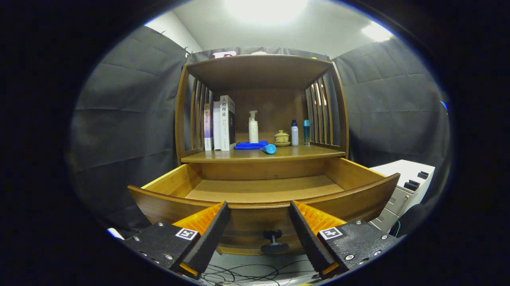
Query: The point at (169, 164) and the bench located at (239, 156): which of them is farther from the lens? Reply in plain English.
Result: The farther one is the point at (169, 164).
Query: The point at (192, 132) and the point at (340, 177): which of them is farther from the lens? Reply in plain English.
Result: The farther one is the point at (192, 132).
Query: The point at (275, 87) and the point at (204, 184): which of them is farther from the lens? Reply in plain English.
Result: The farther one is the point at (275, 87).
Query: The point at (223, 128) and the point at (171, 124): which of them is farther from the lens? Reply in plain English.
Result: The farther one is the point at (171, 124).
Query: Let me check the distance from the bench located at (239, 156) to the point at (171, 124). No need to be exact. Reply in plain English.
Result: About 86 cm.
